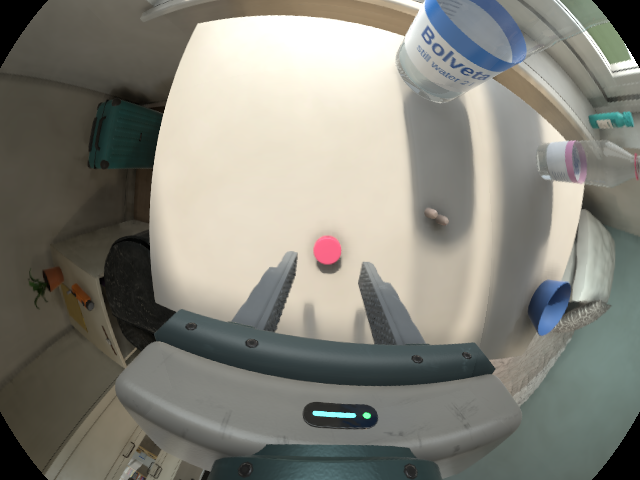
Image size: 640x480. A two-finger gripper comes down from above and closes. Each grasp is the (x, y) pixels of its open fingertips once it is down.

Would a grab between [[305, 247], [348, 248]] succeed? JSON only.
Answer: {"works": true}

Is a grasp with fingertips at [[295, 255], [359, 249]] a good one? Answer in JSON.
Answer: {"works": true}

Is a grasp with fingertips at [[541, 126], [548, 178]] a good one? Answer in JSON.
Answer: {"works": false, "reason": "misses"}

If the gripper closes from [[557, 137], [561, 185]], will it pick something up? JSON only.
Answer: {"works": true}

